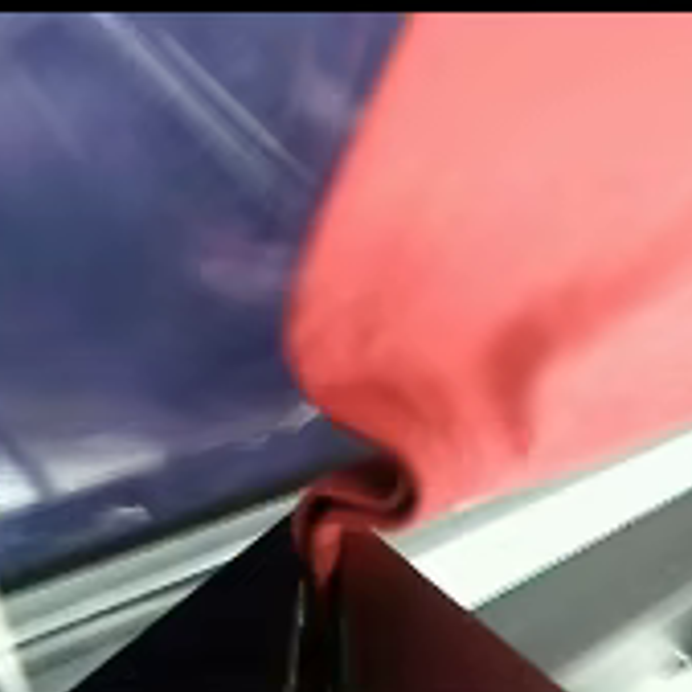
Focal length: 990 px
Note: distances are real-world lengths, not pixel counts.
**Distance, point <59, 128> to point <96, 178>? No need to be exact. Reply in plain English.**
The estimated distance from point <96, 178> to point <59, 128> is 0.01 m.

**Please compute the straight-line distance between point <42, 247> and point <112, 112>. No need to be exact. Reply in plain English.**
The estimated distance from point <112, 112> to point <42, 247> is 0.02 m.

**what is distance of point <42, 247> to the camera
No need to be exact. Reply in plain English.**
The estimated depth of point <42, 247> from the camera is 0.12 m.

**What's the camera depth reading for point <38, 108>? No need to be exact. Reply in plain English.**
Point <38, 108> sits 0.11 m from the camera.

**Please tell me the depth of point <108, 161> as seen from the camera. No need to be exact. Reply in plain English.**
Point <108, 161> has a depth from the camera of 0.12 m.

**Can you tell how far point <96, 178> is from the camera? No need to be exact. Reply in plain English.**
The camera's distance to point <96, 178> comes out to 0.12 m.

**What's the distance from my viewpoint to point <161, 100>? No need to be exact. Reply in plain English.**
Seen from the camera, point <161, 100> lies at a depth of 0.12 m.

